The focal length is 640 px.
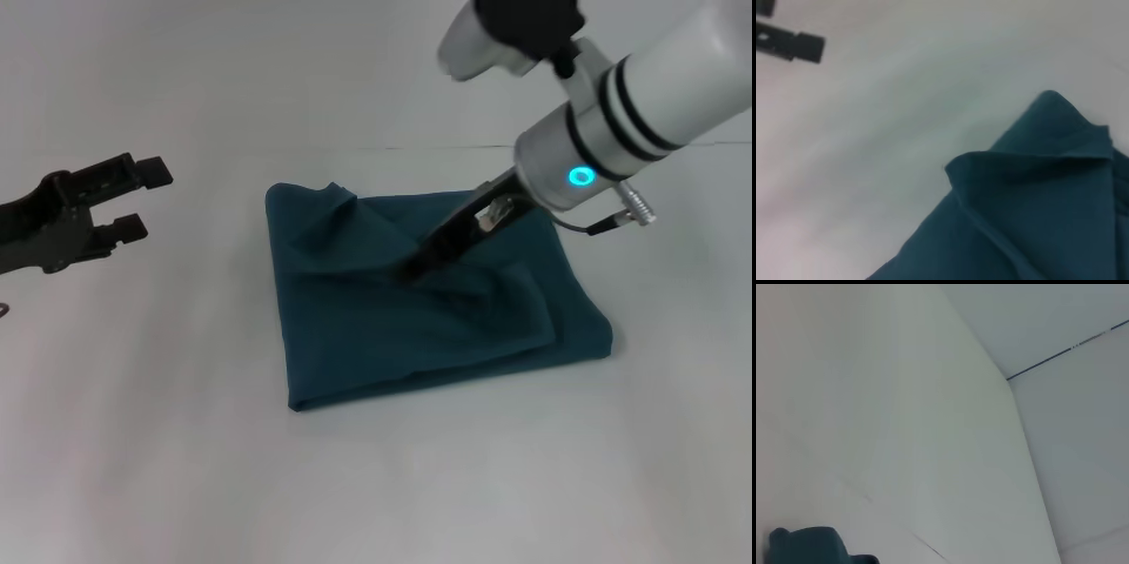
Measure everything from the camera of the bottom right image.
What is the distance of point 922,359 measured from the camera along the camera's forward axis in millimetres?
809

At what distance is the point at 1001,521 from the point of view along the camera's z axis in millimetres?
826

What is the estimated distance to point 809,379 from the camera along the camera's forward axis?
51.0 centimetres

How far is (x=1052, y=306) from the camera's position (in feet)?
3.728

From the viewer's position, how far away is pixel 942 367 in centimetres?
88.3

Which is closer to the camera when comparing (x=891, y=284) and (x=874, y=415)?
(x=874, y=415)

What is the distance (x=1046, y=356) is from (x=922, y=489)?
0.681 metres

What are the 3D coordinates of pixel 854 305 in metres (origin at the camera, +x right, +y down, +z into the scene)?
(-0.092, -0.124, 0.673)

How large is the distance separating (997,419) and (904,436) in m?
0.430

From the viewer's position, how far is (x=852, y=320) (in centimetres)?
64.9

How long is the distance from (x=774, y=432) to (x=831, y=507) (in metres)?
0.068

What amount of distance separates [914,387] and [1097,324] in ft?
1.861

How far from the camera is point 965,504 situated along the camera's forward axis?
28.61 inches

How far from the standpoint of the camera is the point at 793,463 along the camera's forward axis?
436mm

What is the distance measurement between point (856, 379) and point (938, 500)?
151 millimetres

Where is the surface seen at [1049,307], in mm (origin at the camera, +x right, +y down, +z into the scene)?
(189, -207, 1137)

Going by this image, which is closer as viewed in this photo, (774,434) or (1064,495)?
(774,434)

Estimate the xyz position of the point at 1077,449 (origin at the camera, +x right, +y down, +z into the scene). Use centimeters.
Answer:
(23.9, 4.5, 113.5)

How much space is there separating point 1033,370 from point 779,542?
949mm

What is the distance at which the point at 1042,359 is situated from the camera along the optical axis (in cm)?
124.6

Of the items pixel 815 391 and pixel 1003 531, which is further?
pixel 1003 531

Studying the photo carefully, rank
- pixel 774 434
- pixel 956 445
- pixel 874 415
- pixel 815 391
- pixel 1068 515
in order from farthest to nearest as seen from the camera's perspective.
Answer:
pixel 1068 515
pixel 956 445
pixel 874 415
pixel 815 391
pixel 774 434

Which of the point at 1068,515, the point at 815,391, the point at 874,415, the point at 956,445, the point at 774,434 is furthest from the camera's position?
the point at 1068,515
